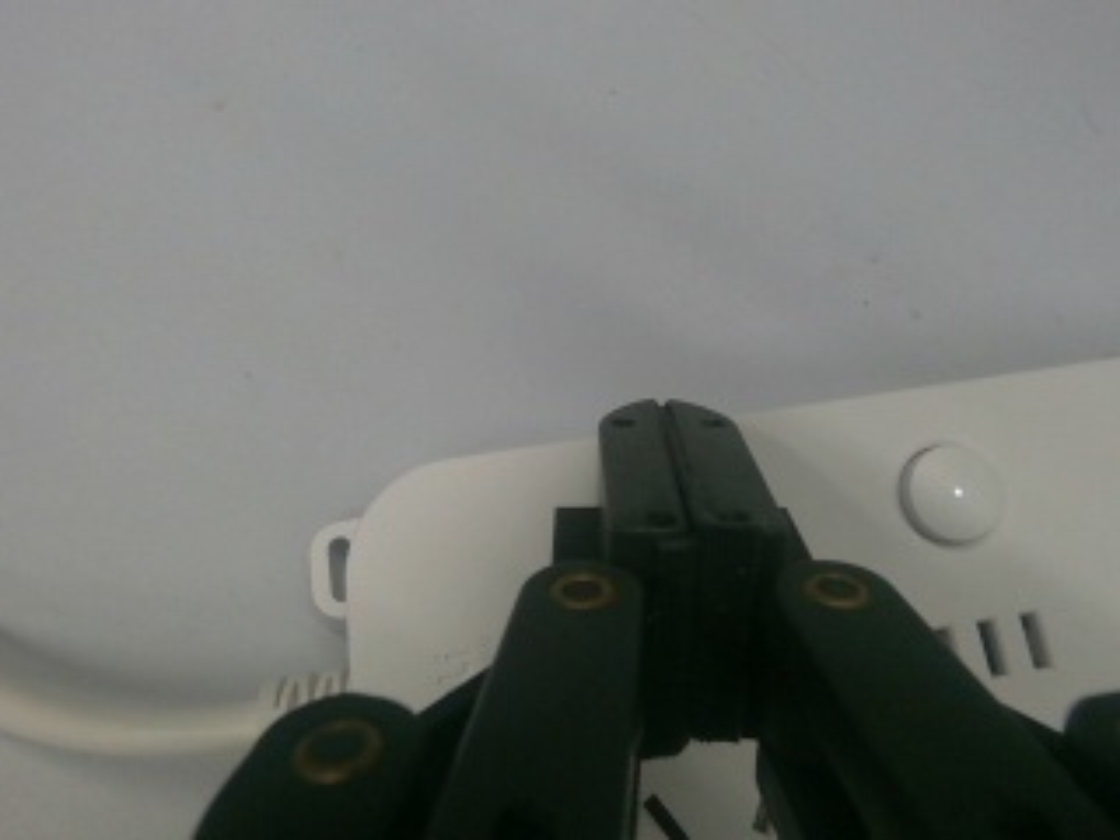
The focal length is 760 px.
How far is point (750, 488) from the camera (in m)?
0.082
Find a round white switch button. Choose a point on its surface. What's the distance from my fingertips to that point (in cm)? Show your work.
Where the fingertips would meet: pixel (636, 464), depth ≈ 11.2 cm
Round white switch button: pixel (950, 488), depth ≈ 11.7 cm
Ahead = object depth − fingertip depth = 11.7 − 11.2 = 0.5 cm
Right of the fingertips ≈ 4.9 cm
Down from the fingertips ≈ 0.4 cm
Total distance = √(ahead² + right² + down²) = √(0.5² + 4.9² + 0.4²) = 4.9 cm
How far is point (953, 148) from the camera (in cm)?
16.8
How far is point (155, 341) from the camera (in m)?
0.149
